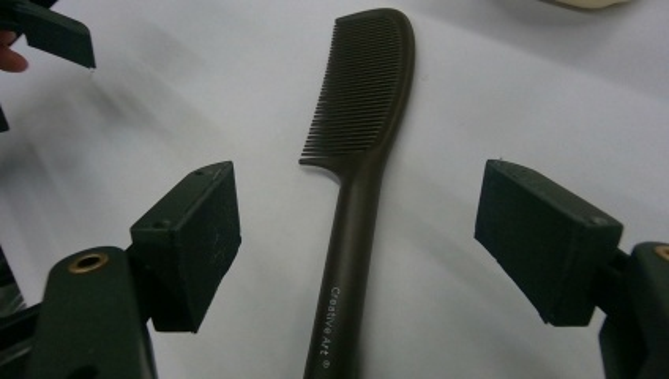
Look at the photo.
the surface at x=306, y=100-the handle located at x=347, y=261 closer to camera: The handle located at x=347, y=261
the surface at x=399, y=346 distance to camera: 13.6 cm
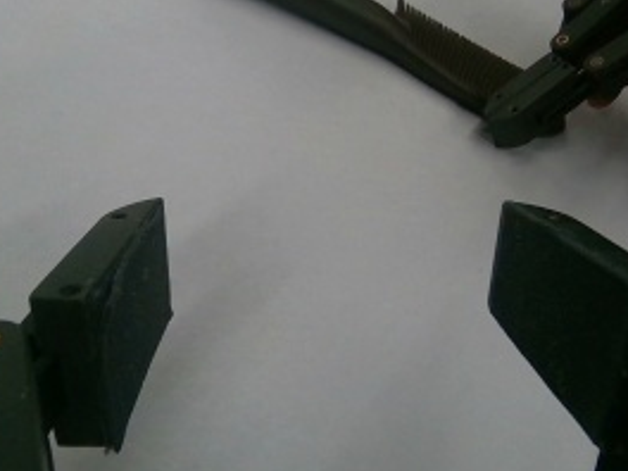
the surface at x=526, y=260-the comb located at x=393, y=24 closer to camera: The surface at x=526, y=260
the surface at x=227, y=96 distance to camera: 19.1 cm
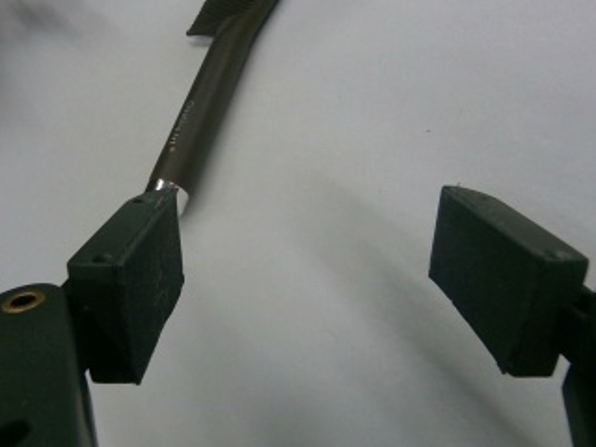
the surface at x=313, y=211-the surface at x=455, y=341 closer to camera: The surface at x=455, y=341
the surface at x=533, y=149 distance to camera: 14.7 cm
